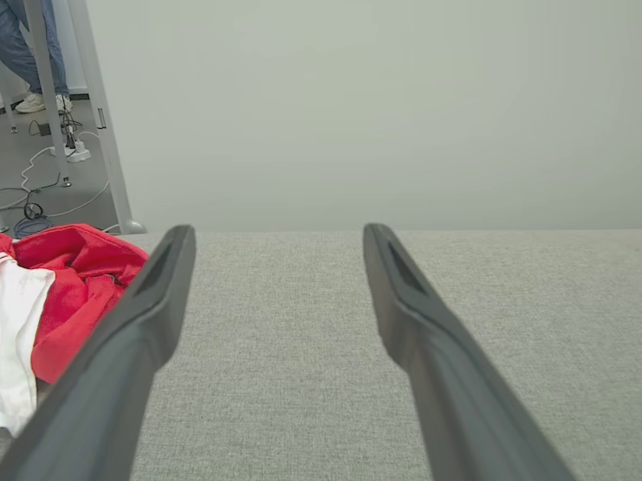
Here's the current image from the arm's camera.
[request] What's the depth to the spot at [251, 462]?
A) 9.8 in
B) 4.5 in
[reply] A
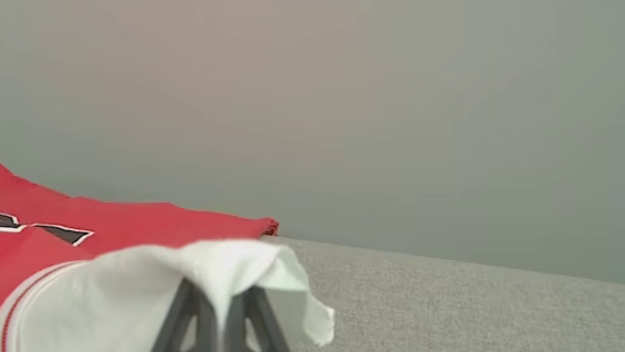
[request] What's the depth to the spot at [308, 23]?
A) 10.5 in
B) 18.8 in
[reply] B
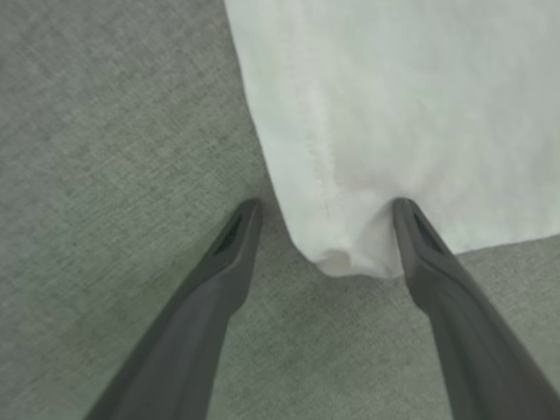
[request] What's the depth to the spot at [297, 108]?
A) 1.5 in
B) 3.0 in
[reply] B
